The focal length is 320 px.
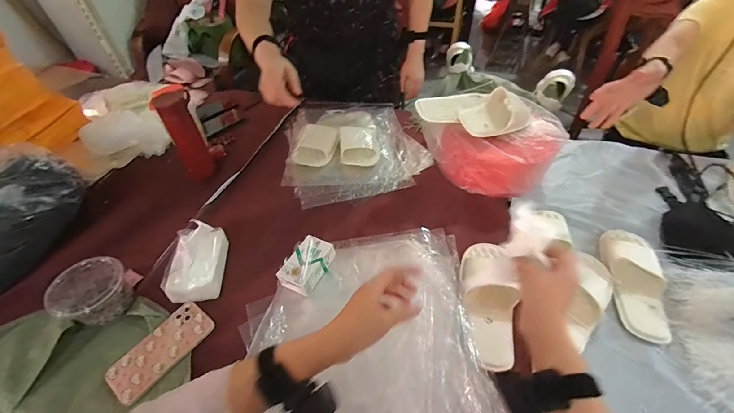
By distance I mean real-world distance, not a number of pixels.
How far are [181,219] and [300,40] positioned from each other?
58.7cm

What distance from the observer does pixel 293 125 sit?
0.958m

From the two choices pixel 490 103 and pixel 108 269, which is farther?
pixel 490 103

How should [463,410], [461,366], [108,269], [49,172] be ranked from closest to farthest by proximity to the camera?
[463,410] → [461,366] → [108,269] → [49,172]

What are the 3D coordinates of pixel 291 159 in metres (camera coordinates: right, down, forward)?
(-0.201, -0.125, 0.847)

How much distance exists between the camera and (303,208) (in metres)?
0.743

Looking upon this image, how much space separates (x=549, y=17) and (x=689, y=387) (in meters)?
2.158

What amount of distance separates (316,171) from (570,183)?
646 millimetres

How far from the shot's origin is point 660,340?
21.06 inches

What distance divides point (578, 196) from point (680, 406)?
1.421 ft

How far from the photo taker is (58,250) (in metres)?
0.645

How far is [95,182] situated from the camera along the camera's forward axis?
2.679 ft

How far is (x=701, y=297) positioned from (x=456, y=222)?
16.89 inches

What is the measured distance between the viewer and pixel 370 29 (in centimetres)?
97.2

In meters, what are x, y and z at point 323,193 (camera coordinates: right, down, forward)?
(-0.105, -0.031, 0.776)

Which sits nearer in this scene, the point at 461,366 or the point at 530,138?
the point at 461,366

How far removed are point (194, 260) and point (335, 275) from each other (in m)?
0.257

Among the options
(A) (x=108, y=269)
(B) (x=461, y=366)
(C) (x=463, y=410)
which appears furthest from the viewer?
(A) (x=108, y=269)

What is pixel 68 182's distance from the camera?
0.661m

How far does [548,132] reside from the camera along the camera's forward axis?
72.8 centimetres

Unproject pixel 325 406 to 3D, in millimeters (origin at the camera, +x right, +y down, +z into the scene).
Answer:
(-45, 218, 349)

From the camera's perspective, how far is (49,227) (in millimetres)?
633

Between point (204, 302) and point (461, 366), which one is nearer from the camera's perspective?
point (461, 366)
